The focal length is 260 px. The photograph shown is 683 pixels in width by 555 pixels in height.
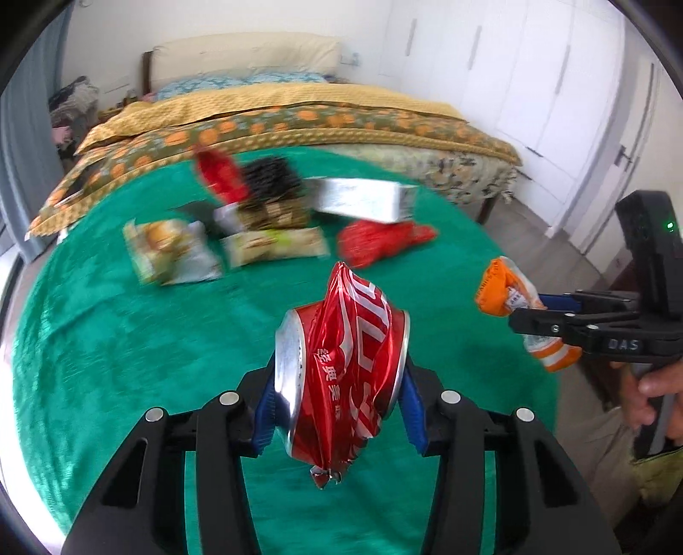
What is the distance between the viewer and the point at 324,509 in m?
0.113

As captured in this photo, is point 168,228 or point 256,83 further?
point 256,83

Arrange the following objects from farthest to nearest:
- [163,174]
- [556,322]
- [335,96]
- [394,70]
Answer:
[394,70] → [335,96] → [163,174] → [556,322]

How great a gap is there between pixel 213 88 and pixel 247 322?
73.31 inches

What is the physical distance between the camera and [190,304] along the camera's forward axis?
7.75 inches

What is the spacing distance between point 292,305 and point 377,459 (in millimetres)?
135

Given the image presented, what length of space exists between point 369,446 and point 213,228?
246mm

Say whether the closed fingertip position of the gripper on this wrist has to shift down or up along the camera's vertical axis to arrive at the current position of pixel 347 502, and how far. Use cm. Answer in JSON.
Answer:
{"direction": "down", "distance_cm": 9.5}

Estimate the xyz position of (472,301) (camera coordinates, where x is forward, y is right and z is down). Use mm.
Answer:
(251, 139, 15)

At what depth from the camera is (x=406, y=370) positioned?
93 mm

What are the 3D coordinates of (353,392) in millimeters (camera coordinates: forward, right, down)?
(88, 4, 38)

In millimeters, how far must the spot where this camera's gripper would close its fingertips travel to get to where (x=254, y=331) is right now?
90

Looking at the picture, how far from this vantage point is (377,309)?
9.9cm

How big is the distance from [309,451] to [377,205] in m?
0.213

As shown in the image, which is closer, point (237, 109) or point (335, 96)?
point (237, 109)

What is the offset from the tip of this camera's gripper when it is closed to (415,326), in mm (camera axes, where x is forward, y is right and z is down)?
(88, 64, 0)

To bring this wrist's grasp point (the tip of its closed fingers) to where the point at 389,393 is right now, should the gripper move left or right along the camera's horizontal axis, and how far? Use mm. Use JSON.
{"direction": "right", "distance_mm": 18}

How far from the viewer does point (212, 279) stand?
0.217 meters

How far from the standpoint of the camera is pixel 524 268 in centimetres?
114.9

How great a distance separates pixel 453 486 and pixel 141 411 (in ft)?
0.634

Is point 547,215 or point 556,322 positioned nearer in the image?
point 556,322

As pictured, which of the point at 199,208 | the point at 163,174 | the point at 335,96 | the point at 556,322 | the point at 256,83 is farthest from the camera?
the point at 256,83

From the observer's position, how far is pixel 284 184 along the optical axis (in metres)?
0.235

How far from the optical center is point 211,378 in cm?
16.0

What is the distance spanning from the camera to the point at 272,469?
0.416 feet

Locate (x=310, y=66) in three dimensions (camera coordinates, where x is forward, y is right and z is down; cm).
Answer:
(170.3, -26.6, -195.9)

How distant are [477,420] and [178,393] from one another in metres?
0.179
